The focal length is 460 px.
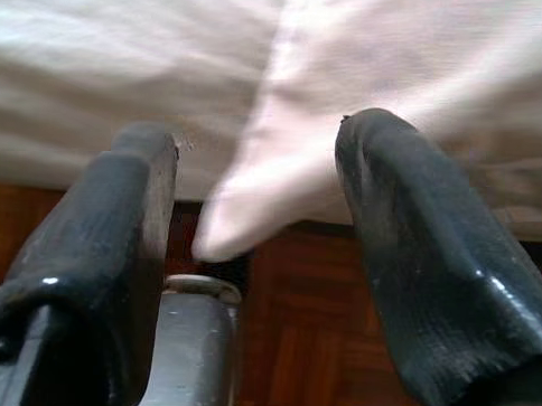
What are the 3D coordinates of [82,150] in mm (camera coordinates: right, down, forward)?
(-112, -31, 263)

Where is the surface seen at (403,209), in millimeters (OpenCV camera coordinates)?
(20, 1, 67)

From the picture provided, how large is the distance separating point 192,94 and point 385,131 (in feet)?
0.57

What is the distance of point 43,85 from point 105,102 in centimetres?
3.4

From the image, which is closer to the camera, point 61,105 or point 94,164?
point 94,164

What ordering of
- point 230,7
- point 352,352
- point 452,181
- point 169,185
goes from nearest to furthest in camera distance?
point 452,181 < point 169,185 < point 230,7 < point 352,352

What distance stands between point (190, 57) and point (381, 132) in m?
0.17

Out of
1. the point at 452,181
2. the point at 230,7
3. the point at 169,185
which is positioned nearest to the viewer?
the point at 452,181

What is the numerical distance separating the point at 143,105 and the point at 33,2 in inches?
2.91

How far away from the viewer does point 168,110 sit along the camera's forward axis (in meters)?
0.24

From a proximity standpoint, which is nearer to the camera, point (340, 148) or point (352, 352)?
point (340, 148)

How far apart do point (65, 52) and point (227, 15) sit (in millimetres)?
87

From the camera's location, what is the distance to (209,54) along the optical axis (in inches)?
8.95

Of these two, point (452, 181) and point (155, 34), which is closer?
point (452, 181)

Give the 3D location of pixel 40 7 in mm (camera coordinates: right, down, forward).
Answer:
(-117, -100, 222)

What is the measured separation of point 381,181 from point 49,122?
0.23m

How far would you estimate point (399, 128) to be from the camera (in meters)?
0.08

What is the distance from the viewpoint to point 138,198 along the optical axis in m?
0.07

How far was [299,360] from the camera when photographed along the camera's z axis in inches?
29.75

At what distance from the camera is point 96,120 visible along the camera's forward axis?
0.25m

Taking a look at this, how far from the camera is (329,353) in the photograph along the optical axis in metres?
0.76

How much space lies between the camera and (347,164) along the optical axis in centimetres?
9.4

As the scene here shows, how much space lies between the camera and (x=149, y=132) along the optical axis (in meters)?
0.09
